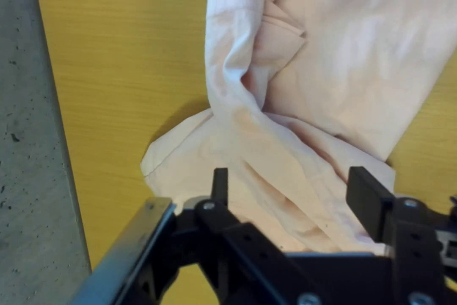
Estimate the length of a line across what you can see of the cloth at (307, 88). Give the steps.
Actual size ≈ 19.3 cm
Edges: (205, 44), (404, 130)
Apparent size = √((404 − 205)² + (130 − 44)²) = 217 px
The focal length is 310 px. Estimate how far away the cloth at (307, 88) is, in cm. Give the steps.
Depth = focal length × actual size ÷ apparent size = 310 × 19.3 ÷ 217 = 27.6 cm
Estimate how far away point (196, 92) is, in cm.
31.3
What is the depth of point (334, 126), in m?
0.295
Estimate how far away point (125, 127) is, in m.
0.349
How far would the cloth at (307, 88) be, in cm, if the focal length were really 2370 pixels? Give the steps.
Depth = focal length × actual size ÷ apparent size = 2370 × 19.3 ÷ 217 = 210.8 cm
